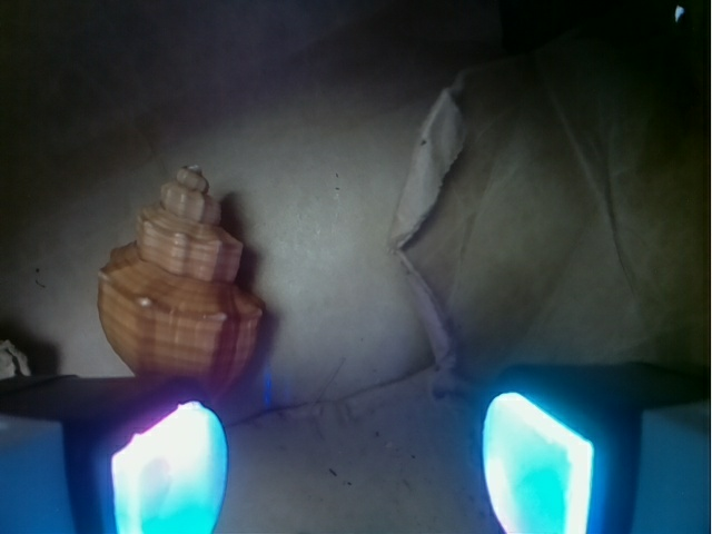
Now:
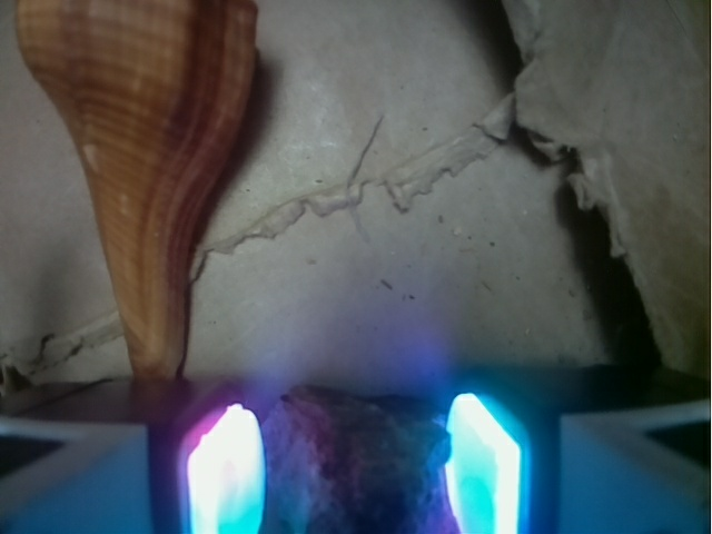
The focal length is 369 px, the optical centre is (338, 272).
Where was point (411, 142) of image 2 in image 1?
[362, 380]
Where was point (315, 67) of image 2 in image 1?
[301, 321]
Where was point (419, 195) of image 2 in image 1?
[364, 415]
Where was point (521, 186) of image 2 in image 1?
[442, 418]
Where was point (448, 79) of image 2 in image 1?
[397, 337]
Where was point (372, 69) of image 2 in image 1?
[341, 326]
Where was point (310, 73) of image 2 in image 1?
[298, 325]
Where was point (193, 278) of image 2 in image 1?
hidden
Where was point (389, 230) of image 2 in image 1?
[339, 437]
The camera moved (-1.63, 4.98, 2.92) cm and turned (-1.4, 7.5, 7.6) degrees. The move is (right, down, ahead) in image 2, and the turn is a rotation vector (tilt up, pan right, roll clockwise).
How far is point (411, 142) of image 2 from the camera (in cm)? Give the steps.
Match in image 1: (362, 380)
Lens distortion: small
Without the rotation = (362, 380) rotated by (1.4, -7.5, -7.6) degrees = (327, 369)
Shift in y = 369 - 142 = 227 px
Pixels from centre = 369 - 272 = 97 px
Depth = (focal length · move down - pixels from centre · move ahead) / shift = (369 · 4.98 - 97 · 2.92) / 227 = (1837.62 - 283.24) / 227 = 1554.38 / 227 = 6.8 cm
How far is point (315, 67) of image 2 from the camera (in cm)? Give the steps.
Match in image 1: (301, 321)
Lens distortion: small
Without the rotation = (301, 321) rotated by (1.4, -7.5, -7.6) degrees = (258, 321)
Shift in y = 321 - 67 = 254 px
Pixels from centre = 321 - 272 = 49 px
Depth = (focal length · move down - pixels from centre · move ahead) / shift = (369 · 4.98 - 49 · 2.92) / 254 = (1837.62 - 143.08) / 254 = 1694.54 / 254 = 6.7 cm
